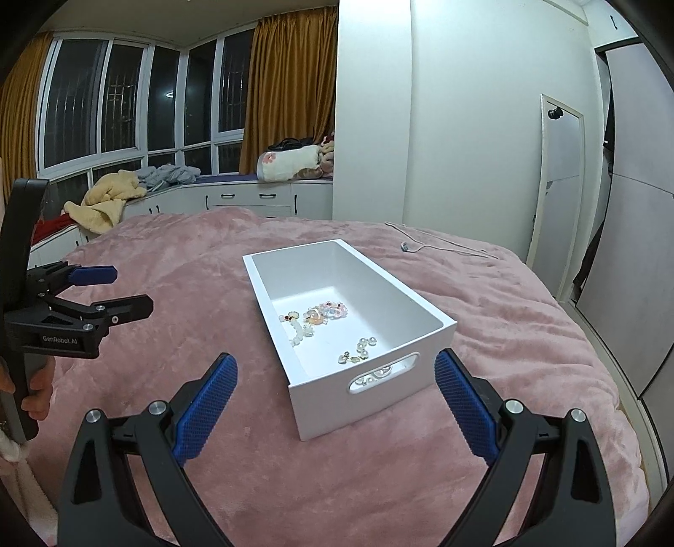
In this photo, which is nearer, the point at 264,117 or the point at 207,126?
the point at 264,117

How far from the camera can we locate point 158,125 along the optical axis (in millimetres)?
1927

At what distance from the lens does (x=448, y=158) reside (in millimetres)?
1175

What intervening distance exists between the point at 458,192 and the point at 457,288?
0.992 meters

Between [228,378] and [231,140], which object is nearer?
[228,378]

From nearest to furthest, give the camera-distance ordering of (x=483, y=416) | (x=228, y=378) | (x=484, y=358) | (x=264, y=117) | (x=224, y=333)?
(x=483, y=416)
(x=228, y=378)
(x=484, y=358)
(x=224, y=333)
(x=264, y=117)

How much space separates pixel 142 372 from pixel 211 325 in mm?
144

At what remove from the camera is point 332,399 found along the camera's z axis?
0.219m

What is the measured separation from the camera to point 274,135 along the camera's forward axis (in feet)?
6.472

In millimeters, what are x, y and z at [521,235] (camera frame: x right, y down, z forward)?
(1119, -268, 1265)

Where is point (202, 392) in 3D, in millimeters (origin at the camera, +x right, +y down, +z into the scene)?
(-49, 42, 80)

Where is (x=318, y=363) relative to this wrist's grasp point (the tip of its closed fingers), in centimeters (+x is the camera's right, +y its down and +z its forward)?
(-2.6, 7.9, 21.6)

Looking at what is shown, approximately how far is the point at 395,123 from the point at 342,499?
139.4 centimetres

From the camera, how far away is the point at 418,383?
27.7 cm

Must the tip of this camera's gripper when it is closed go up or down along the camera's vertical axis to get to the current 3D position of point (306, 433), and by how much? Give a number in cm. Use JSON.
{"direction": "down", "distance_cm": 12.2}

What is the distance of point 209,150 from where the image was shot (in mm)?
2313

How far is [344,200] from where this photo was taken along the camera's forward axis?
1.352 m

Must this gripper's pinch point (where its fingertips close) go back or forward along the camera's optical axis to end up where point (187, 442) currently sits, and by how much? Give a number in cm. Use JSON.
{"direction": "back", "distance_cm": 6.7}

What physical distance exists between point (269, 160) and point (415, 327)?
1682 mm

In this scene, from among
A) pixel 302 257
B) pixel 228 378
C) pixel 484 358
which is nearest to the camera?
pixel 228 378

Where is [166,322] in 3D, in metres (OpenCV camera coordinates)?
(-0.288, 0.072, 0.367)

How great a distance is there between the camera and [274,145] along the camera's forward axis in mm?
1659

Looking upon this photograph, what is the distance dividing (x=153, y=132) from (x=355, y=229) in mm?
2677

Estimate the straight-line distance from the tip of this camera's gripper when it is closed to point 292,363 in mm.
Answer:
101

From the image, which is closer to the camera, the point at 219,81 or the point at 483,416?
the point at 483,416

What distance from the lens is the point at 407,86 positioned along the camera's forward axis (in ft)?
3.291

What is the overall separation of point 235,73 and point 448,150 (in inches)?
93.24
